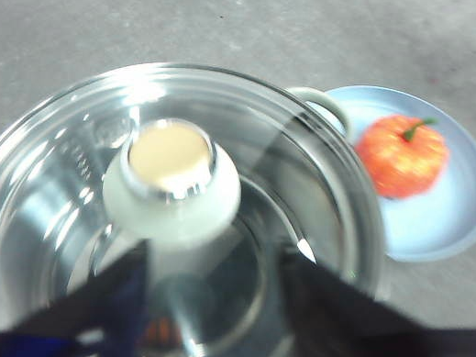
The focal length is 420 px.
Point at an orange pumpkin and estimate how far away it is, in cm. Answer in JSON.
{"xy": [404, 153], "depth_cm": 38.0}
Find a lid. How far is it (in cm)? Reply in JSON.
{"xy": [37, 228], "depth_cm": 27.5}
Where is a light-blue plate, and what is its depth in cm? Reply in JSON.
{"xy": [432, 226], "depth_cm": 40.3}
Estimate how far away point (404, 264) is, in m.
0.386
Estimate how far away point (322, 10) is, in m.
0.590
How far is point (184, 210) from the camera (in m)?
0.203
